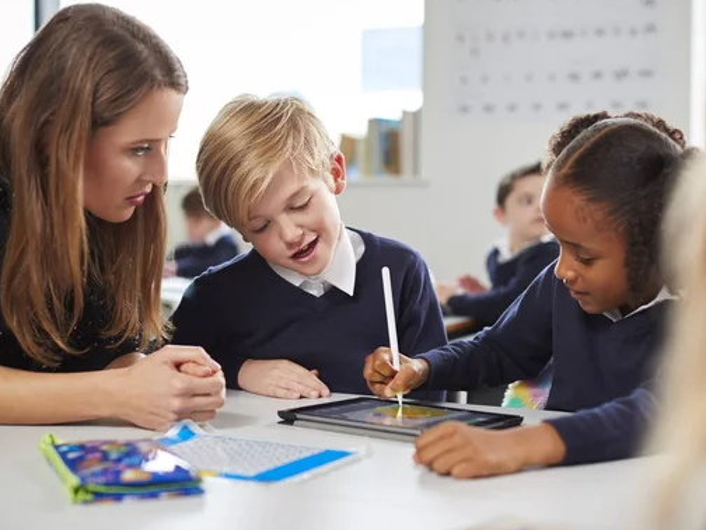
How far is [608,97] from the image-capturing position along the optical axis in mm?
4753

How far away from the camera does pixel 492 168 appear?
4.87m

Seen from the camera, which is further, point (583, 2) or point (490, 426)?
point (583, 2)

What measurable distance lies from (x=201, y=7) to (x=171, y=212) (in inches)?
43.5

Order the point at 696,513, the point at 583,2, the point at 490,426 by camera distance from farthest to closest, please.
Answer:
1. the point at 583,2
2. the point at 490,426
3. the point at 696,513

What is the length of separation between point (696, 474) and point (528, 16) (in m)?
4.47

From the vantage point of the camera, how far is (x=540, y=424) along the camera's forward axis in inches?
44.6

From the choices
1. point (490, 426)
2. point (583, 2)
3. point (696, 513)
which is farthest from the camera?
point (583, 2)

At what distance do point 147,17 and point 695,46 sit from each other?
111 inches

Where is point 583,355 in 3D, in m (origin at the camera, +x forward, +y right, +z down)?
(1.55, 0.36, 0.14)

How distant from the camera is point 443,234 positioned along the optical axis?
496 cm

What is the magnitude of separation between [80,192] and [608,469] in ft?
2.58

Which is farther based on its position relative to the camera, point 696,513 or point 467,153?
point 467,153

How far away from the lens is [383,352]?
1.53m

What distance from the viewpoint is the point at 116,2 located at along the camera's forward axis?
17.8ft

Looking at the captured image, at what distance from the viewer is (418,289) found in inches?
76.2

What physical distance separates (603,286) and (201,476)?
64 cm

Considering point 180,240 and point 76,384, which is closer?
point 76,384

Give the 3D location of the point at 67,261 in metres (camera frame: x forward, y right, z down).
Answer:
(1.41, -0.40, 0.00)

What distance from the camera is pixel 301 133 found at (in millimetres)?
1814

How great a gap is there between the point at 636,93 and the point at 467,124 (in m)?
0.81

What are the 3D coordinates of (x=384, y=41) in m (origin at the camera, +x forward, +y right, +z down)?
(5.10, 0.16, -1.14)

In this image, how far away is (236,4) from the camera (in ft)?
17.4
